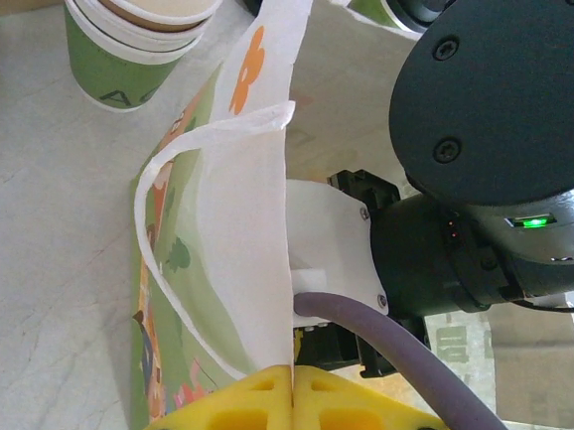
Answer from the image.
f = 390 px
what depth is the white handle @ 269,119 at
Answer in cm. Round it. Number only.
10
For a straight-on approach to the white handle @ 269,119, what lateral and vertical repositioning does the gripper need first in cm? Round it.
left by 1, up by 6
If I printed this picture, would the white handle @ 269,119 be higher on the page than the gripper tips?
yes
